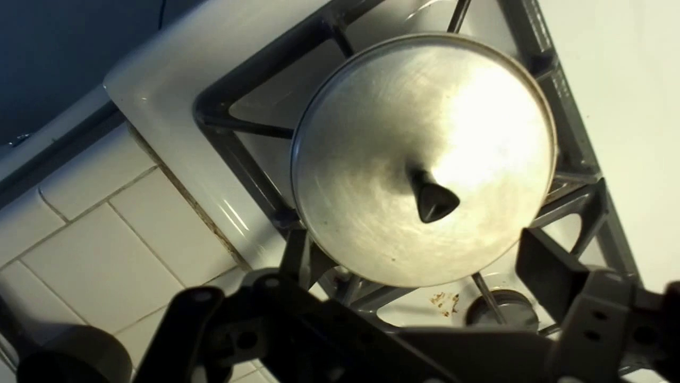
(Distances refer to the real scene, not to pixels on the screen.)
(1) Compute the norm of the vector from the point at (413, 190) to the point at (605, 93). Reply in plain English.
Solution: The actual distance between the point at (413, 190) and the point at (605, 93) is close to 20.2 centimetres.
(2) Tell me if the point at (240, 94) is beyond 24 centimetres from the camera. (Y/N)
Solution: Y
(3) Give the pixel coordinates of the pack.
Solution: This photo doesn't show any pack.
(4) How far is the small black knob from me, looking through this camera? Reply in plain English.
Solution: The range from the camera to the small black knob is 20.0 centimetres.
